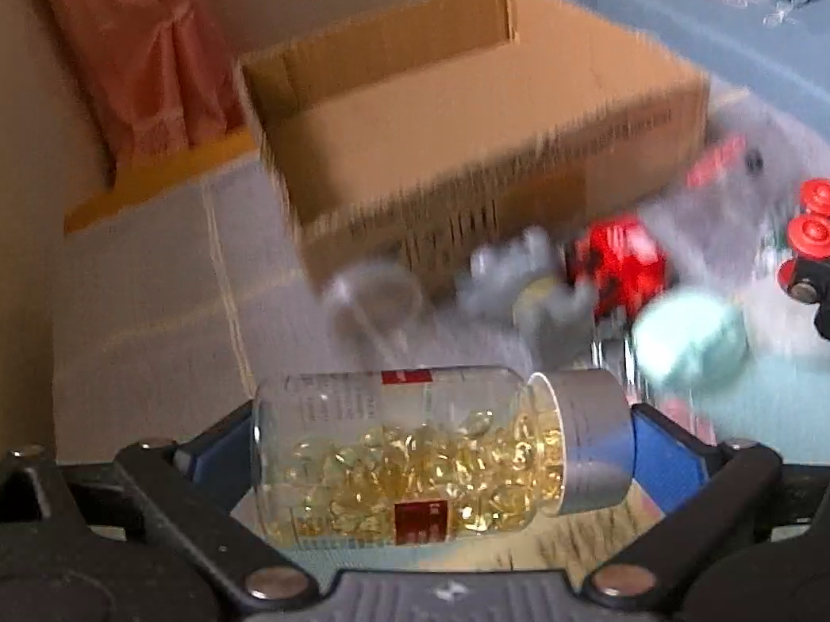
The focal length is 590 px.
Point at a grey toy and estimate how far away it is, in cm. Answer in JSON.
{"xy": [512, 285], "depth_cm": 27.6}
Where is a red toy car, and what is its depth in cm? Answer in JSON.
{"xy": [617, 253], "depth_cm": 29.3}
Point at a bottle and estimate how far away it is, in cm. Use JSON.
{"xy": [397, 457], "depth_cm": 11.7}
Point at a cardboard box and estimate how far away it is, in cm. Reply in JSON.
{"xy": [415, 135], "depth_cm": 41.6}
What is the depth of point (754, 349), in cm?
26.8
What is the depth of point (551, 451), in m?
0.121
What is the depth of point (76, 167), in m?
0.681
